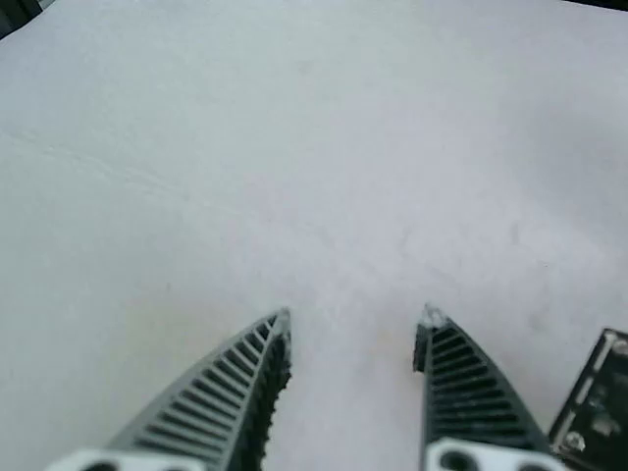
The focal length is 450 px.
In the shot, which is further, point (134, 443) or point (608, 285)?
point (608, 285)

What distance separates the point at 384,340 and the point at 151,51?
263 mm

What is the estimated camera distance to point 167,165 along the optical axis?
269mm

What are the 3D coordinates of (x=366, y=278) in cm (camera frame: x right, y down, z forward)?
(3.1, 2.4, 22.4)

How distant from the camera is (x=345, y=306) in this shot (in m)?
0.22

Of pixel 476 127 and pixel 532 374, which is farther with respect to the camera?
pixel 476 127

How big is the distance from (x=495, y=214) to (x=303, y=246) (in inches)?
4.09

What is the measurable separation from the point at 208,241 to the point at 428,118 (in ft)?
0.51

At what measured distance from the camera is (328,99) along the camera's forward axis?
0.956ft

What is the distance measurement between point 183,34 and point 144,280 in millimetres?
201

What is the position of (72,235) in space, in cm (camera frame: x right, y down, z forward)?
(-12.8, 0.3, 24.6)

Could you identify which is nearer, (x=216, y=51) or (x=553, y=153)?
(x=553, y=153)

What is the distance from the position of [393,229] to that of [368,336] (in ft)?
0.20

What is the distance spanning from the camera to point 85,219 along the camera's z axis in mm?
251

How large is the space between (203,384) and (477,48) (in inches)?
11.88

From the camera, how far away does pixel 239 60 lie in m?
0.32

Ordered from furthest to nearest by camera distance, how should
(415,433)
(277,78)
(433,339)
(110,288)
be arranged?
(277,78)
(110,288)
(415,433)
(433,339)

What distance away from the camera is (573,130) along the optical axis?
26.6 cm

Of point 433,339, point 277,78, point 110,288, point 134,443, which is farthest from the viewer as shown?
point 277,78

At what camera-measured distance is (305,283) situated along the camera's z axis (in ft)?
0.73

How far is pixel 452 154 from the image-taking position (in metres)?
0.26

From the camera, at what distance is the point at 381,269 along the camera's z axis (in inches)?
8.90

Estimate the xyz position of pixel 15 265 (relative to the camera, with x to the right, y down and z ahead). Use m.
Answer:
(-0.155, 0.019, 0.239)
